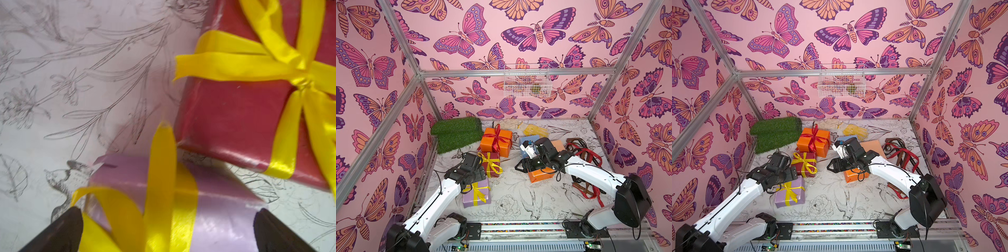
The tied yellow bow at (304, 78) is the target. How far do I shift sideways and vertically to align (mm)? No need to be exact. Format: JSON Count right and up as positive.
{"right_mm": 94, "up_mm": 56}
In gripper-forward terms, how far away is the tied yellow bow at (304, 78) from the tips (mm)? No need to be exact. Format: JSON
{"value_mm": 58}
